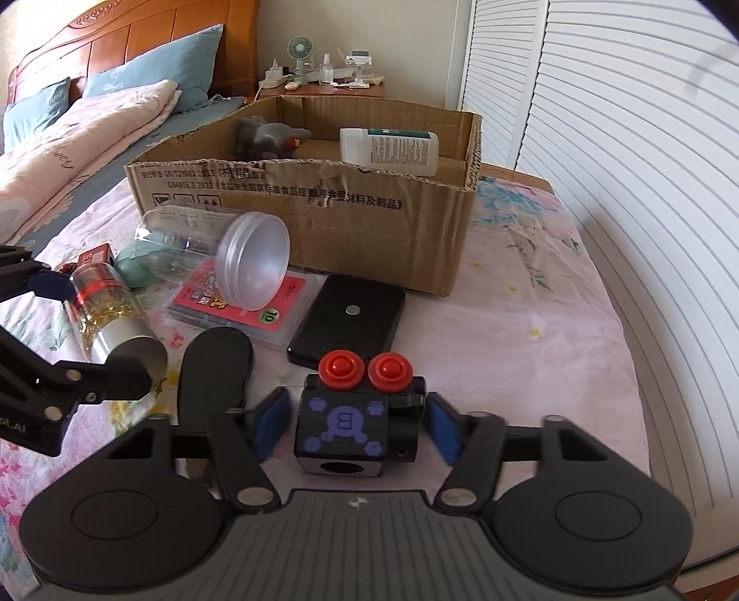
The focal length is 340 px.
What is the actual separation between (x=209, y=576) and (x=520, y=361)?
0.185 metres

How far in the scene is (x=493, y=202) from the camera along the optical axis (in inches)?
12.39

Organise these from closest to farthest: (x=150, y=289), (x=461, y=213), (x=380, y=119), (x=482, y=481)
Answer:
(x=482, y=481) < (x=461, y=213) < (x=150, y=289) < (x=380, y=119)

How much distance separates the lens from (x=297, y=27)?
102.5 centimetres

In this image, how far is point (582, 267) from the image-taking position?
24.9cm

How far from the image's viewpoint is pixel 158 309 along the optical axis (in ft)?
0.669

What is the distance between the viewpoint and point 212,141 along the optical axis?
0.947ft

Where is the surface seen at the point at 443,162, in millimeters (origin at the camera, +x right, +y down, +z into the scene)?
(93, -170, 348)

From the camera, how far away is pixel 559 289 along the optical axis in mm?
225

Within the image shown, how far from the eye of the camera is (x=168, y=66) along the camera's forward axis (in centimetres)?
84.2

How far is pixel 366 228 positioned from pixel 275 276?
0.187 feet

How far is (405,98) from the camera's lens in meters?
1.270

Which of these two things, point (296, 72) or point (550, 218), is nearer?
point (550, 218)

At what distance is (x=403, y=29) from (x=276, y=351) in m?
1.480

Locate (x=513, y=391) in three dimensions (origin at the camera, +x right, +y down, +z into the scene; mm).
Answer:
(82, 40, 169)

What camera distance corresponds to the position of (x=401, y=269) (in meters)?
0.203

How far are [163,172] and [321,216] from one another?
0.123m

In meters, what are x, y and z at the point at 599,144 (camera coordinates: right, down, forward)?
(0.350, -0.251, 0.365)

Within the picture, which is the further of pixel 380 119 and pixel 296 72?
pixel 296 72

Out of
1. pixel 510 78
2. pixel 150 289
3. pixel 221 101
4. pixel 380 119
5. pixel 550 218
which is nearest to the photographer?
pixel 150 289

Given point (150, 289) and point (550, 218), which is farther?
point (550, 218)

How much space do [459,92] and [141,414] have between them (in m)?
1.545

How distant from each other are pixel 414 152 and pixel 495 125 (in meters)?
0.792
